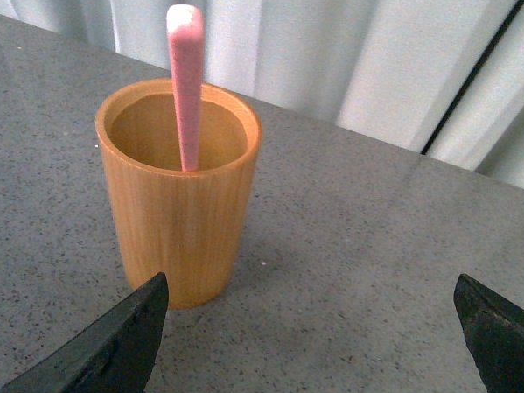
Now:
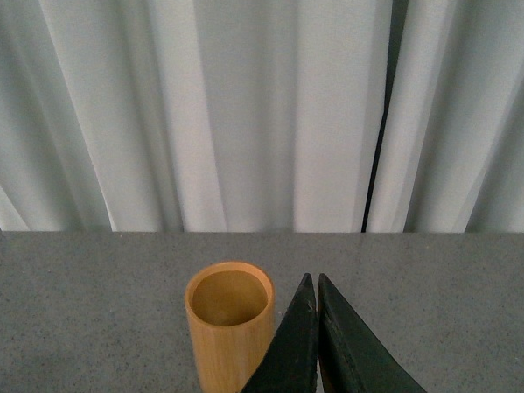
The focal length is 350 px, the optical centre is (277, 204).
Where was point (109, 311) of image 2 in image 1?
[72, 131]
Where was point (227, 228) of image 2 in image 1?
[255, 92]
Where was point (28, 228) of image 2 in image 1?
[17, 16]
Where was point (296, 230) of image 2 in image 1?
[339, 123]
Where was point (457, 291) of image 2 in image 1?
out of view
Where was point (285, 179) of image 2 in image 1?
[349, 49]
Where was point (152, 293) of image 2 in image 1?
hidden
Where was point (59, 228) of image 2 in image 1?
[53, 27]
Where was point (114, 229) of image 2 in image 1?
[118, 50]
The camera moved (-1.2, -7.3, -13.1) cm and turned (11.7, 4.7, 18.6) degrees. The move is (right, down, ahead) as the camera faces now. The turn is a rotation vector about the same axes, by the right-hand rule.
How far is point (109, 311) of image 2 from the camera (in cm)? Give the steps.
Same point in image 1: (72, 131)
Lens distortion: small
With the camera's turn undone = (72, 131) rotated by (-11.7, -4.7, -18.6) degrees = (31, 277)
Shift in x = 31 - 109 = -78 px
Pixels from centre = 31 - 277 = -246 px
Depth = (focal length * move right - pixels from centre * move ahead) / shift = (350 * (-1.2) - (-246) * (-13.1)) / (-78) = (-420 - 3222.6) / (-78) = -3642.6 / (-78) = 46.7 cm
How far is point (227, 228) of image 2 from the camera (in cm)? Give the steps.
Same point in image 1: (255, 92)
Lens distortion: small
With the camera's turn undone = (255, 92) rotated by (-11.7, -4.7, -18.6) degrees = (205, 182)
Shift in y = 182 - 228 = -46 px
Pixels from centre = 182 - 204 = -22 px
Depth = (focal length * move down - pixels from centre * move ahead) / shift = (350 * (-7.3) - (-22) * (-13.1)) / (-46) = (-2555 - 288.2) / (-46) = -2843.2 / (-46) = 61.8 cm
